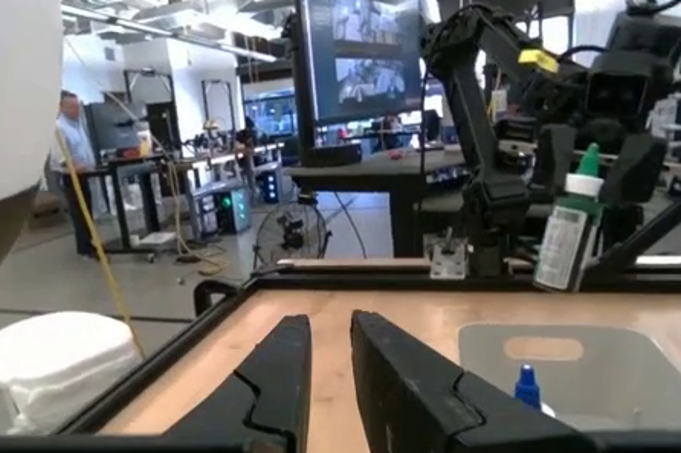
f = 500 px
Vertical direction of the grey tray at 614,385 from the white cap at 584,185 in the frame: down
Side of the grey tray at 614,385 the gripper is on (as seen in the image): left
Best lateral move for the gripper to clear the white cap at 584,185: left.
